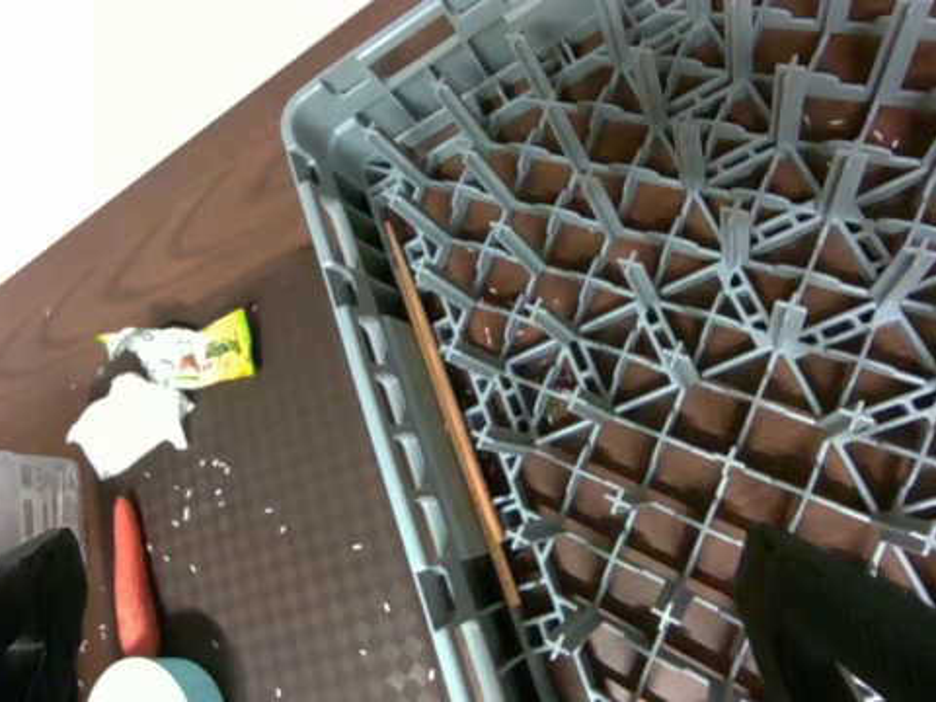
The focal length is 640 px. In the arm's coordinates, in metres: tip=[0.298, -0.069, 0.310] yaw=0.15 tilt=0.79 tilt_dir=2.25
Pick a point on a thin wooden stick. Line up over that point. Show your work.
Thin wooden stick: pixel (453, 418)
Going straight down, the gripper lands at: (662, 518)
Error right in the picture ~ -0.121 m
Error up in the picture ~ 0.062 m
Picture right, in the arm's axes = (cos(yaw), sin(yaw)) = (cos(0.15), sin(0.15)) = (0.989, 0.149)
Picture up, in the arm's axes = (-sin(yaw), cos(yaw)) = (-0.149, 0.989)
Move = error right * picture right + error up * picture up = -0.121 * (0.989, 0.149) + 0.062 * (-0.149, 0.989) = (-0.129, 0.043) m
Goal = tip + move = (0.298, -0.069) + (-0.129, 0.043) = (0.169, -0.026) m
Distance to move = sqrt((-0.129)**2 + 0.043**2) = 0.136 m
Lined up before moving (within 0.02 m)? 0.136 >= 0.02, so no
